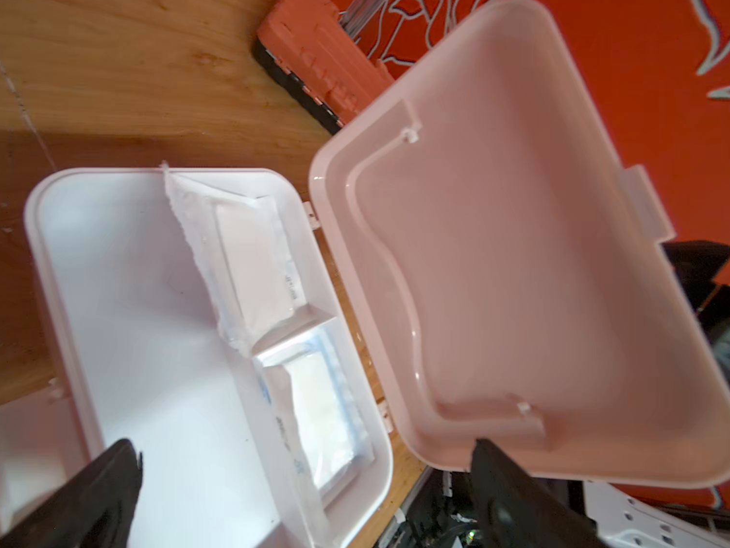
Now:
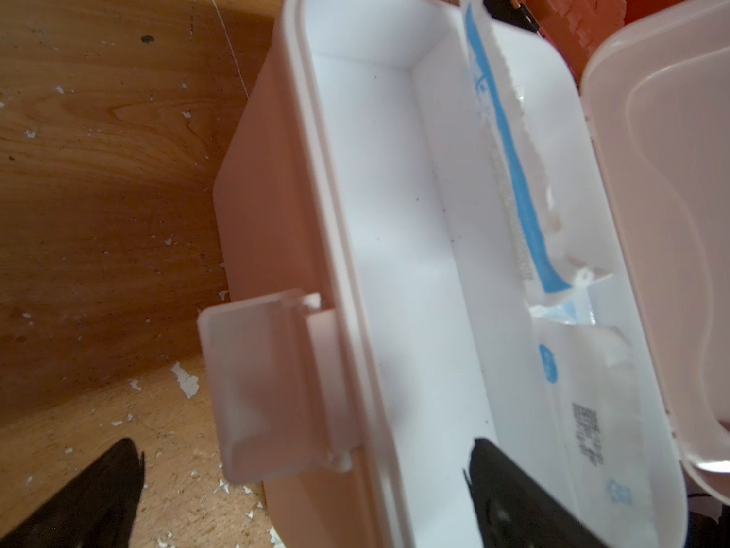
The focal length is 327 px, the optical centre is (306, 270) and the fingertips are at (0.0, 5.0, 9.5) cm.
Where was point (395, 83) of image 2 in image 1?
[156, 213]
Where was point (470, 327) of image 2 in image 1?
[230, 374]
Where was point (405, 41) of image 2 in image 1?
[150, 191]
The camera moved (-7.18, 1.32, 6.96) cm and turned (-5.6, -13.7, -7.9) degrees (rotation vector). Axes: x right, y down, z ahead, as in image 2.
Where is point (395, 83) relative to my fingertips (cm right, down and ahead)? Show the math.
In image 1: (156, 213)
Lens distortion: small
Without the rotation = (156, 213) rotated by (5.6, 13.7, 7.9) degrees = (251, 171)
Parallax in x = 251 - 395 = -144 px
Pixels from centre = 251 - 306 = -55 px
Depth = (focal length * move right - pixels from centre * move ahead) / parallax = (327 * (-7.18) - (-55) * 6.96) / (-144) = (-2347.86 - (-382.8)) / (-144) = -1965.06 / (-144) = 13.6 cm
Right of the camera ~ 3.7 cm
Down from the camera ~ -7.2 cm
From the fingertips = (right, down, depth) - fingertips = (3.7, -7.2, 13.6) - (0.0, 5.0, 9.5) = (3.7, -12.2, 4.1) cm
Between the fingers? no
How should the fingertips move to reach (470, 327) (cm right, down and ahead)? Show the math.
In image 1: (230, 374)
Lens distortion: small
Without the rotation = (230, 374) rotated by (5.6, 13.7, 7.9) degrees = (300, 332)
Parallax in x = 300 - 470 = -170 px
Pixels from centre = 300 - 306 = -6 px
Depth = (focal length * move right - pixels from centre * move ahead) / parallax = (327 * (-7.18) - (-6) * 6.96) / (-170) = (-2347.86 - (-41.76)) / (-170) = -2306.1 / (-170) = 13.6 cm
Right of the camera ~ 6.8 cm
Down from the camera ~ 2.2 cm
From the fingertips = (right, down, depth) - fingertips = (6.8, 2.2, 13.6) - (0.0, 5.0, 9.5) = (6.8, -2.8, 4.1) cm
Between the fingers? no
